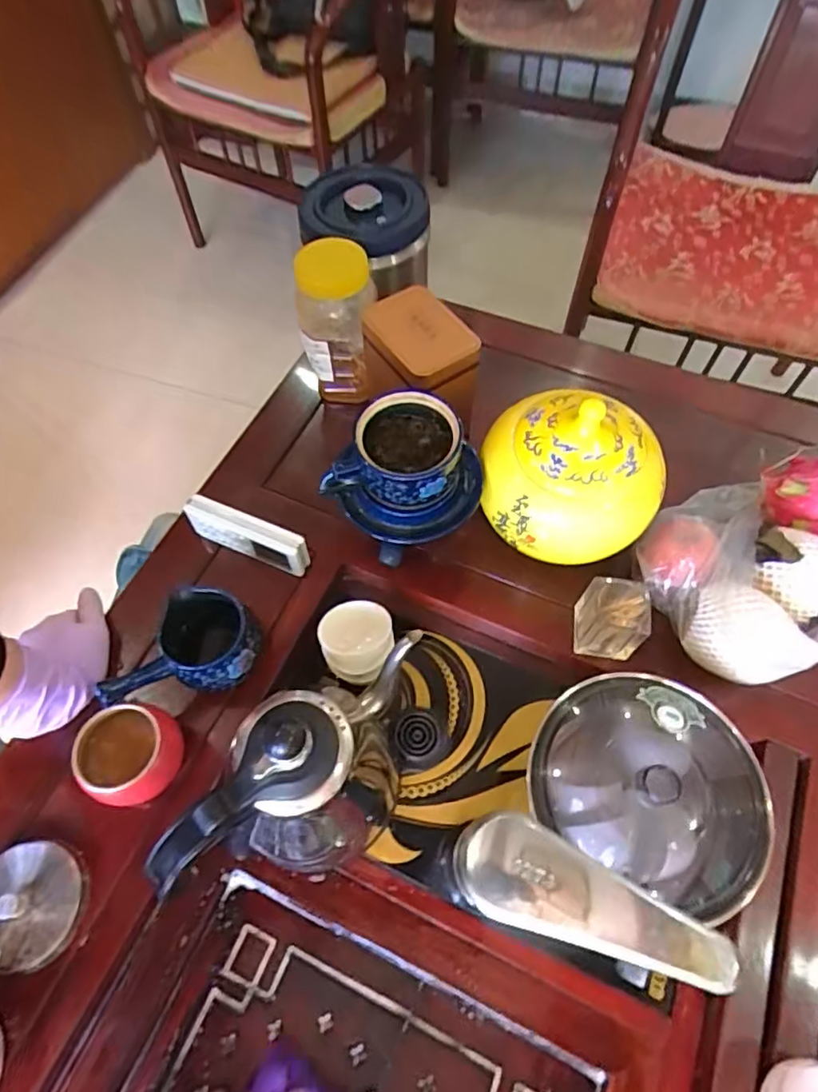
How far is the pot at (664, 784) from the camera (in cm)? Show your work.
Endpoints: (547, 713), (770, 858)
Physical size: about 20.3 cm
Size in the image = sqrt((770 - 547)^2 + (858 - 713)^2) = 266 px
Focal length: about 590 px
Distance from the camera = focal length * physical size / size in the image = 590 * 20.3 / 266 = 45.0 cm
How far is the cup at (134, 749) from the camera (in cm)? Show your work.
Endpoints: (70, 755), (183, 755)
Physical size: about 8.8 cm
Size in the image = 183 - 70 = 113 px
Distance from the camera = focal length * physical size / size in the image = 590 * 8.8 / 113 = 45.9 cm
